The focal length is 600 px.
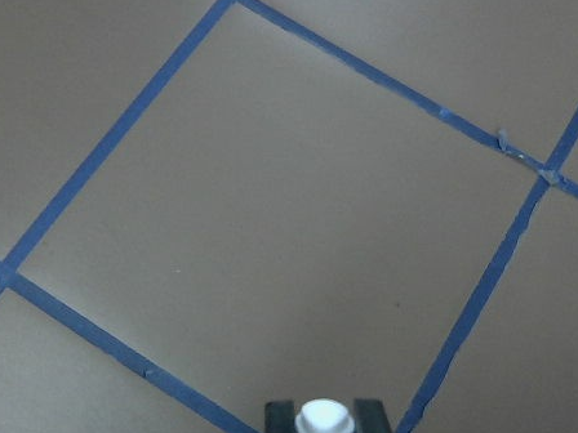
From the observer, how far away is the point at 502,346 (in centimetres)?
35.7

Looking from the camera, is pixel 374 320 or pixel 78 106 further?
pixel 78 106

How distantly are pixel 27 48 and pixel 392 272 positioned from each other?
0.908 feet

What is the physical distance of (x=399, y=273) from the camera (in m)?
0.365

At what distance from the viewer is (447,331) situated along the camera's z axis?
356 millimetres

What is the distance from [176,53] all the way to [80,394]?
22.3 centimetres

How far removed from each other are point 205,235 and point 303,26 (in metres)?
0.162

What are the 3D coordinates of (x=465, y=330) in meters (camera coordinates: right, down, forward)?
(0.105, 0.068, 0.357)

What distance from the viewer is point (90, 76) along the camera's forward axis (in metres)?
0.388

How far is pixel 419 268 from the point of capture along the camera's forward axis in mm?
367

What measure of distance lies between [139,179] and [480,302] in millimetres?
221

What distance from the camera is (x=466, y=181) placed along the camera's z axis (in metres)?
0.387

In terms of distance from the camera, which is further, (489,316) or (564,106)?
(564,106)

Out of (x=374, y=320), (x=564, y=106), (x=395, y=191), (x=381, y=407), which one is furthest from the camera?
(x=564, y=106)

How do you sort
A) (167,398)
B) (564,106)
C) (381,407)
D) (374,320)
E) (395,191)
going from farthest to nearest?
1. (564,106)
2. (395,191)
3. (374,320)
4. (167,398)
5. (381,407)

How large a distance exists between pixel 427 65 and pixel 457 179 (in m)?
0.084

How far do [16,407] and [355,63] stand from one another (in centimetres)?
29.7

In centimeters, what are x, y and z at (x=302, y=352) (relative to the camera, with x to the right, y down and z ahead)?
(0.8, 7.9, 34.6)

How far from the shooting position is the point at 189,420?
1.081 feet

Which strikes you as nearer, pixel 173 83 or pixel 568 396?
pixel 568 396

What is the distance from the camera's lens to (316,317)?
0.353 meters

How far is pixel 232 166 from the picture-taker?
0.377m

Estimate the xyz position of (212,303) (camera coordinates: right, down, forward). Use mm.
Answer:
(-45, 51, 350)
